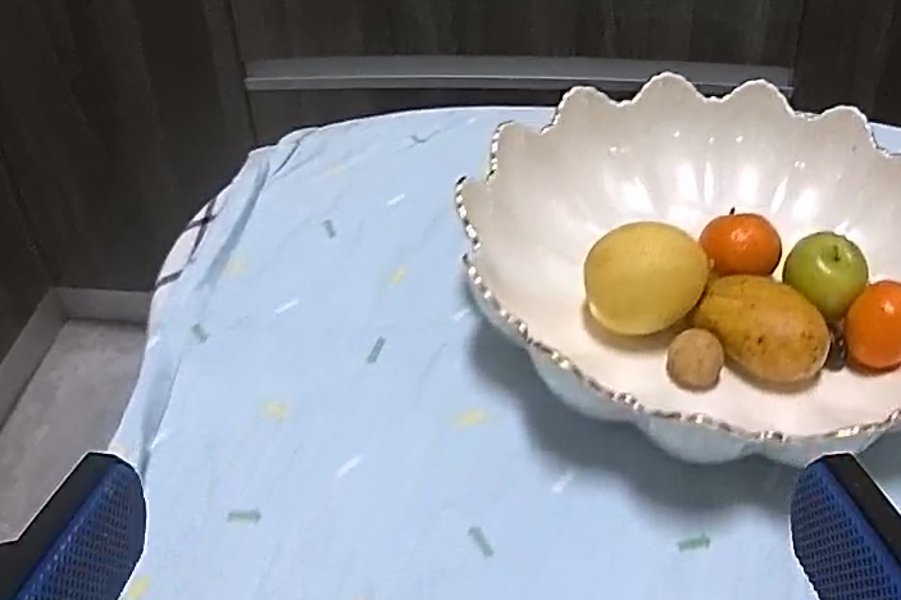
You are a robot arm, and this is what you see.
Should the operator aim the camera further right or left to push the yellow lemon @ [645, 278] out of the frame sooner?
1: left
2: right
1
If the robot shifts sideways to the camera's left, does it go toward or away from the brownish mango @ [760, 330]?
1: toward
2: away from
2
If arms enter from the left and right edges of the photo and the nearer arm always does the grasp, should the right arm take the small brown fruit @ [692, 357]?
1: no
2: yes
2
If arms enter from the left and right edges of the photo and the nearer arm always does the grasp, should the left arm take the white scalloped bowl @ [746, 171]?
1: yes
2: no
2
